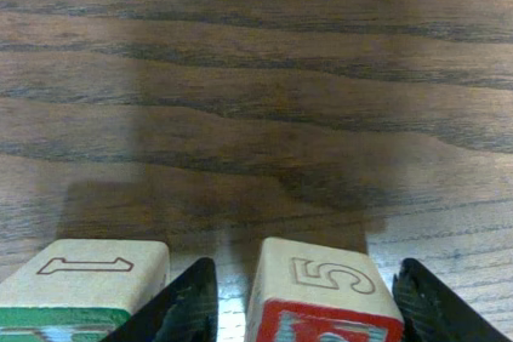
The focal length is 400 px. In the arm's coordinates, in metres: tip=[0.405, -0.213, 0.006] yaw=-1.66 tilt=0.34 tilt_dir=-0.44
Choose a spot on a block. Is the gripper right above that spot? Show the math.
Block: pixel (323, 313)
Going straight down, the gripper lands at: (299, 281)
Offset right in the image ≈ 0.002 m
Offset up in the image ≈ 0.003 m
Image right, in the arm's axes = (cos(yaw), sin(yaw)) = (cos(-1.66), sin(-1.66)) = (-0.089, -0.996)
Image up, in the arm's axes = (-sin(yaw), cos(yaw)) = (0.996, -0.089)
Move = offset right × image right + offset up × image up = 0.002 × (-0.089, -0.996) + 0.003 × (0.996, -0.089) = (0.003, -0.002) m
Target = tip + move = (0.405, -0.213) + (0.003, -0.002) = (0.408, -0.215) m
Length of the move = √(0.003² + (-0.002)²) = 0.004 m
Lined up (within 0.02 m)? 0.004 < 0.02, so yes
